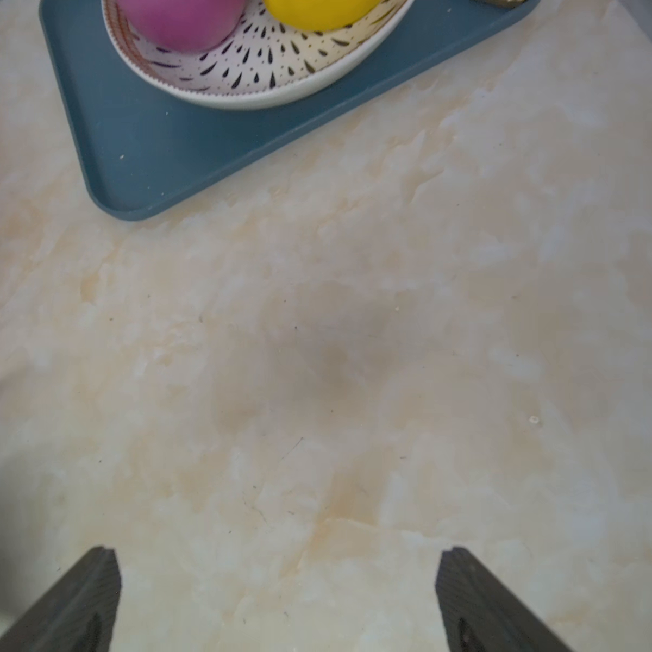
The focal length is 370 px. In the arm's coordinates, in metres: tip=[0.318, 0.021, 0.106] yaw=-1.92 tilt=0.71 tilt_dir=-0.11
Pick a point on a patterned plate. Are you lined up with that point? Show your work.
Patterned plate: at (271, 64)
Where the gripper would land, going straight down: (328, 489)
Gap right in the picture ≈ -0.029 m
Gap up in the picture ≈ 0.229 m
Picture right, in the arm's axes = (cos(yaw), sin(yaw)) = (cos(-1.92), sin(-1.92)) = (-0.342, -0.940)
Picture up, in the arm's axes = (-sin(yaw), cos(yaw)) = (0.940, -0.342)
Move = gap right × picture right + gap up × picture up = -0.029 × (-0.342, -0.940) + 0.229 × (0.940, -0.342) = (0.225, -0.051) m
Goal = tip + move = (0.318, 0.021) + (0.225, -0.051) = (0.543, -0.030) m
Length of the move = √(0.225² + (-0.051)²) = 0.231 m
Lined up (within 0.02 m)? 0.231 ≥ 0.02, so no
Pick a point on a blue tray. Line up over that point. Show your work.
Blue tray: at (184, 145)
Where the gripper would land, going straight down: (328, 489)
Gap right in the picture ≈ -0.089 m
Gap up in the picture ≈ 0.193 m
Picture right, in the arm's axes = (cos(yaw), sin(yaw)) = (cos(-1.92), sin(-1.92)) = (-0.342, -0.940)
Picture up, in the arm's axes = (-sin(yaw), cos(yaw)) = (0.940, -0.342)
Move = gap right × picture right + gap up × picture up = -0.089 × (-0.342, -0.940) + 0.193 × (0.940, -0.342) = (0.212, 0.018) m
Goal = tip + move = (0.318, 0.021) + (0.212, 0.018) = (0.530, 0.039) m
Length of the move = √(0.212² + 0.018²) = 0.213 m
Lined up before the move (within 0.02 m)? 0.213 ≥ 0.02, so no
